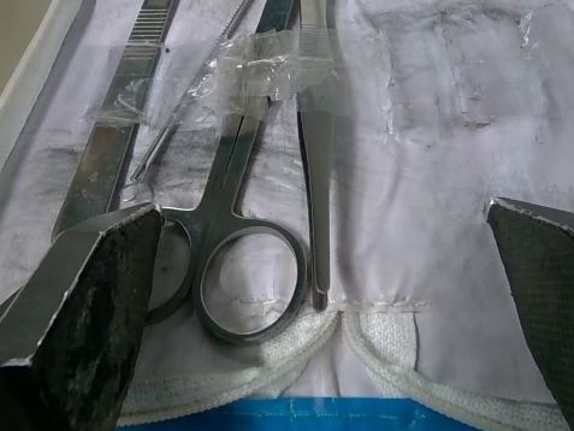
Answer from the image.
Order the spot at pixel column 418, row 75 and the spot at pixel column 456, row 318 by distance to the camera: which is closest?
A: the spot at pixel column 418, row 75
B: the spot at pixel column 456, row 318
-> B
Which is farther away in this picture, the spot at pixel column 432, row 66 or the spot at pixel column 46, row 276?
A: the spot at pixel column 432, row 66
B: the spot at pixel column 46, row 276
-> A
how far between the spot at pixel column 432, row 66 and the spot at pixel column 538, row 124
A: 4.4 cm
B: 1.7 cm
C: 1.1 cm
D: 2.8 cm
-> D
Depth reading at the spot at pixel column 124, row 68?
A: 17.5 cm
B: 25.7 cm
C: 8.1 cm
D: 11.9 cm
-> D
Who's farther from the camera here, the spot at pixel column 538, row 124 or the spot at pixel column 110, row 234?
A: the spot at pixel column 538, row 124
B: the spot at pixel column 110, row 234
-> A
